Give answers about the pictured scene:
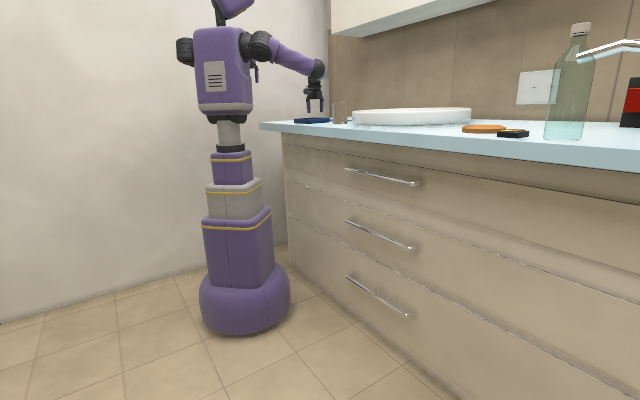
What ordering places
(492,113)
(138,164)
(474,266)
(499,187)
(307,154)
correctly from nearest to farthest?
1. (499,187)
2. (474,266)
3. (492,113)
4. (307,154)
5. (138,164)

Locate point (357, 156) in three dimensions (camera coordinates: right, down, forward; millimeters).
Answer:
(152, -176, 1323)

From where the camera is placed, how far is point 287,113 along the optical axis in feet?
7.16

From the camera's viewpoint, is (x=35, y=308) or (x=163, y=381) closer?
(x=163, y=381)

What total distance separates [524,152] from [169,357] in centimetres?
144.4

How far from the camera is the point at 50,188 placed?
1579 mm

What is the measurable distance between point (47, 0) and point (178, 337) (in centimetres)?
158.8

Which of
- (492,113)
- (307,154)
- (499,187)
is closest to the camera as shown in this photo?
(499,187)

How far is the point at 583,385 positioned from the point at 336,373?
757mm

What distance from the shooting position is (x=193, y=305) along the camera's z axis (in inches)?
66.51

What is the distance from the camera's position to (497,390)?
978mm

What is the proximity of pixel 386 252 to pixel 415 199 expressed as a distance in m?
0.28

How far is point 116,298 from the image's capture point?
1775 millimetres

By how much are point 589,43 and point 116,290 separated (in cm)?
240.5

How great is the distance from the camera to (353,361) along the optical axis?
1290 millimetres

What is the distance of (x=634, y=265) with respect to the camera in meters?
0.66

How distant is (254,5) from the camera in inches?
75.34

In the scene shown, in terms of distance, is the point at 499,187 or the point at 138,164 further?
the point at 138,164

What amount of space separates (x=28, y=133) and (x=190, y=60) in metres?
0.85

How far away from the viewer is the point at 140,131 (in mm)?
1734

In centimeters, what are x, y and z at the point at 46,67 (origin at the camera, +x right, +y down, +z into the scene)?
(-123.5, -59.8, 147.6)

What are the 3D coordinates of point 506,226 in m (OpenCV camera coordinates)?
(0.493, 0.070, 0.864)
